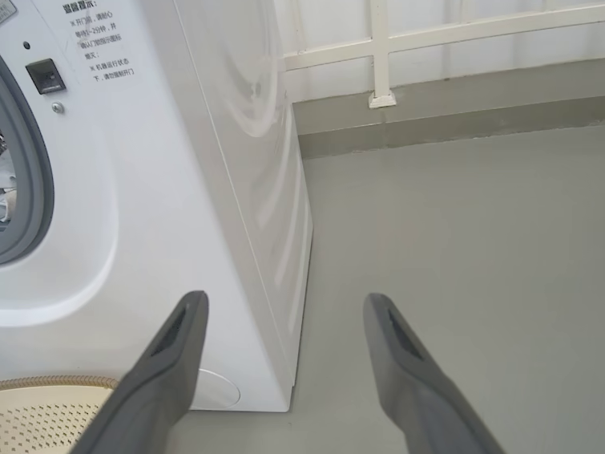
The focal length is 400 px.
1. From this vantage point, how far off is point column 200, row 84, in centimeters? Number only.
25.2
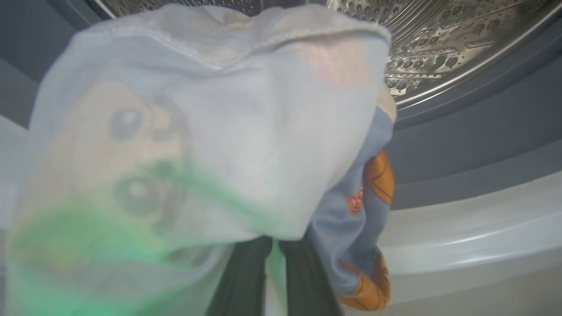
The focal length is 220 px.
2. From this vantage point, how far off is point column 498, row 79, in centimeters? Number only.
12.5
